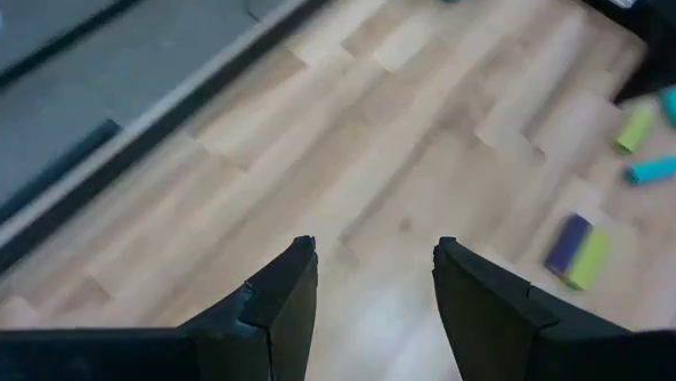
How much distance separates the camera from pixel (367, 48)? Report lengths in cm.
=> 50.5 centimetres
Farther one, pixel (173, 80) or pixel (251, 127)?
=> pixel (173, 80)
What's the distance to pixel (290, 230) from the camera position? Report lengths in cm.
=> 41.4 centimetres
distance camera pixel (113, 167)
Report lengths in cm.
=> 41.1 centimetres
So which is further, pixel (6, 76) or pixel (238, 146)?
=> pixel (6, 76)
